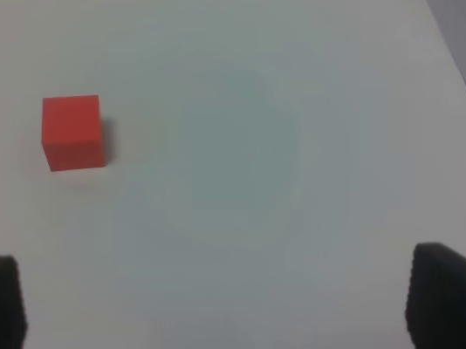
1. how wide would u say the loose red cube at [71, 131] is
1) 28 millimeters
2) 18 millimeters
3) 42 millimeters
3
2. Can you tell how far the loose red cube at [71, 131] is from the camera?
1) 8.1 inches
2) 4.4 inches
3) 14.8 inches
3
